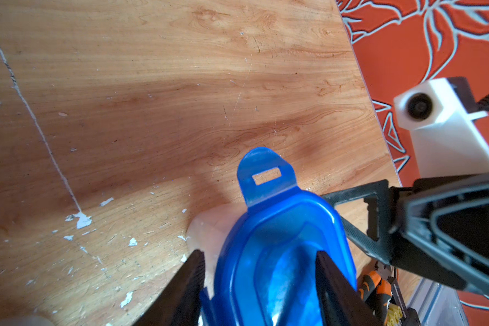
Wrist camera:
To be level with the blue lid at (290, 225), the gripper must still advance 6 millimeters.
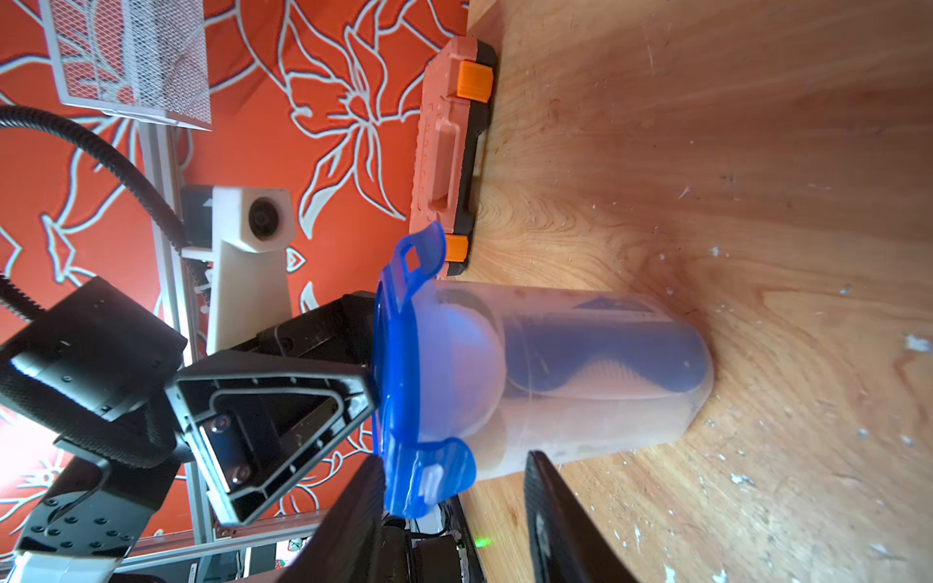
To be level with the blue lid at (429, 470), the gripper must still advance 5 millimeters.
